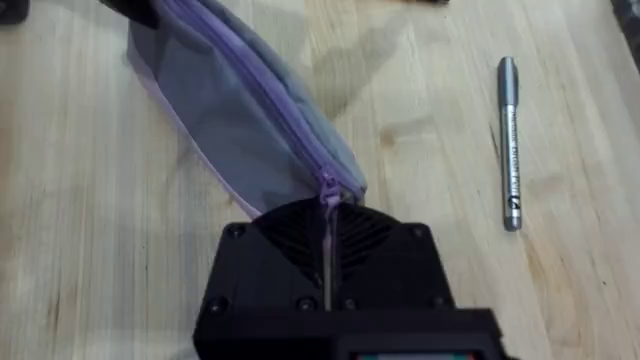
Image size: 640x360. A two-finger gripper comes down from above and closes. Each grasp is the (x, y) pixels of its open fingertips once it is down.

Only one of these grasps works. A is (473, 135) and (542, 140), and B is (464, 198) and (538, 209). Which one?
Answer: A

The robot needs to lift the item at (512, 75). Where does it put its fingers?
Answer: [[476, 136], [539, 132]]

